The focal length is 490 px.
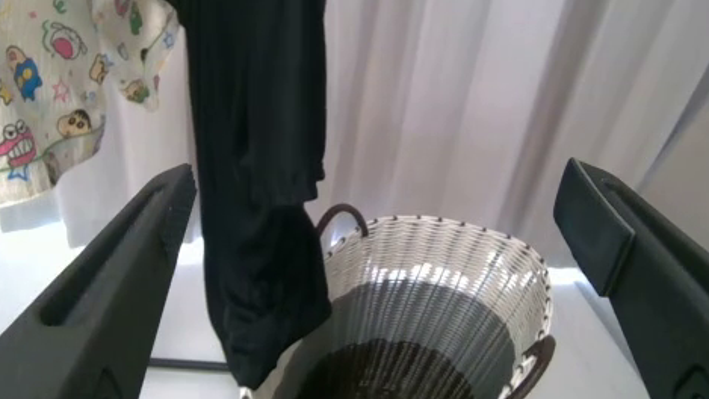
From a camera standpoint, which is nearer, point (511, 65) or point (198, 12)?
point (198, 12)

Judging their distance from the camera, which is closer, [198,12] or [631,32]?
[198,12]

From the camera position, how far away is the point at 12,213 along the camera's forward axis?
3.989 ft

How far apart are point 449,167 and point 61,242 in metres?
1.011

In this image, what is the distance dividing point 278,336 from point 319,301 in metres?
0.091

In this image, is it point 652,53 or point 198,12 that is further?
point 652,53

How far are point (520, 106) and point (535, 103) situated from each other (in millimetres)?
37

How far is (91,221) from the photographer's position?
122.2 centimetres

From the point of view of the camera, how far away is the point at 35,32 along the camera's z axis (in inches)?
20.06

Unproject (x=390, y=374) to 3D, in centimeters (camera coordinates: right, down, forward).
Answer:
(7.0, 33.7, 95.4)

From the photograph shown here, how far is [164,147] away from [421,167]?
0.630 meters

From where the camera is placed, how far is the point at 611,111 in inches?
47.02

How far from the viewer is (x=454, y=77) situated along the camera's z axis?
1128 mm

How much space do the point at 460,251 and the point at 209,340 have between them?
609 millimetres

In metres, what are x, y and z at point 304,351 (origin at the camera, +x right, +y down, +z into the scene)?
(-0.084, 0.255, 0.828)

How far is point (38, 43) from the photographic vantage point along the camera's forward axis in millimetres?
516

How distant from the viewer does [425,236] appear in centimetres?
83.5

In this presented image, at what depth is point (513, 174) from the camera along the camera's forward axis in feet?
4.222

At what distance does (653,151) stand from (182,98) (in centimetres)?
117.0

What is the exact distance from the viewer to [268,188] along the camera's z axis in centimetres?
44.1

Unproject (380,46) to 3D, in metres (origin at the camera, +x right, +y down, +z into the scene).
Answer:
(0.056, -0.338, 1.075)
